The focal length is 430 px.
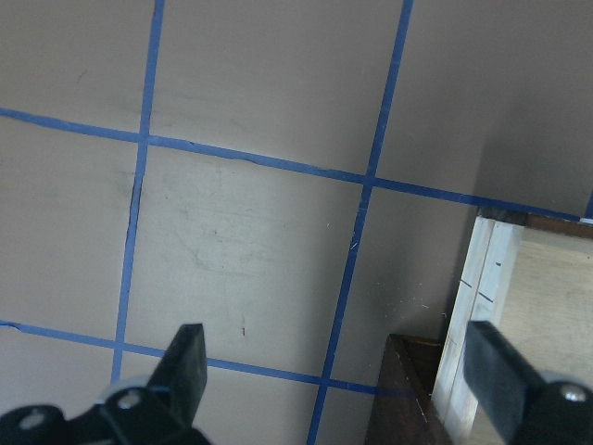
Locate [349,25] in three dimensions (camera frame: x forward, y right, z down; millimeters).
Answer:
(425, 45, -192)

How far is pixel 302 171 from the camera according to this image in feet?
1.48

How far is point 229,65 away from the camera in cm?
43.2

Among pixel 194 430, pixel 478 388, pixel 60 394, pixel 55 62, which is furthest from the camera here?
pixel 60 394

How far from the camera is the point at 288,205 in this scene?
0.46 metres

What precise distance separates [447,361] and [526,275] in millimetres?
96

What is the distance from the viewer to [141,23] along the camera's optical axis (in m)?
0.42

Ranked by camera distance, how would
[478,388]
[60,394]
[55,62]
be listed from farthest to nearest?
[60,394], [55,62], [478,388]

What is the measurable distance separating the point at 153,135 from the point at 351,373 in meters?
0.34

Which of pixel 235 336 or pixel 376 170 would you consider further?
pixel 235 336

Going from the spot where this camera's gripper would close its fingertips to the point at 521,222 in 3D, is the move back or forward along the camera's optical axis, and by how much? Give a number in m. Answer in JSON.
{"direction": "forward", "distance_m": 0.126}

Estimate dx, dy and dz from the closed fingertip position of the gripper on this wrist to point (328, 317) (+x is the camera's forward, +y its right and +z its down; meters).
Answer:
(0.323, 0.016, 0.068)

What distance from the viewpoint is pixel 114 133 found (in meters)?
0.45

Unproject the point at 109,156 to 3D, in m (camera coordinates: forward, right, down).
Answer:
(0.449, -0.202, -0.067)

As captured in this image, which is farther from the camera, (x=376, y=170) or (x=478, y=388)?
(x=376, y=170)

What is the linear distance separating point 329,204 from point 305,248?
5.5 cm

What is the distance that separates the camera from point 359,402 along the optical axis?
50.2cm

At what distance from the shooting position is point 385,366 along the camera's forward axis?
0.47m

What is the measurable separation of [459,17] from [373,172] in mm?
172

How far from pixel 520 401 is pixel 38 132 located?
19.28 inches

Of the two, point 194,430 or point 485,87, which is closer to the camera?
point 194,430

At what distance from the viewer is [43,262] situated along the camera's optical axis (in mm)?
471

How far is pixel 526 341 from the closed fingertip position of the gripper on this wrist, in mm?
277

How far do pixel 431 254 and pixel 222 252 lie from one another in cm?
22.5

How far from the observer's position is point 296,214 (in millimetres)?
460

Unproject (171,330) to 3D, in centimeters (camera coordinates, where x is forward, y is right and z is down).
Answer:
(48.4, -14.8, 12.2)

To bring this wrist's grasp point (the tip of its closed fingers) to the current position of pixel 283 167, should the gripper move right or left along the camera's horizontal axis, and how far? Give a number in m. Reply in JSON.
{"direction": "left", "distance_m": 0.032}
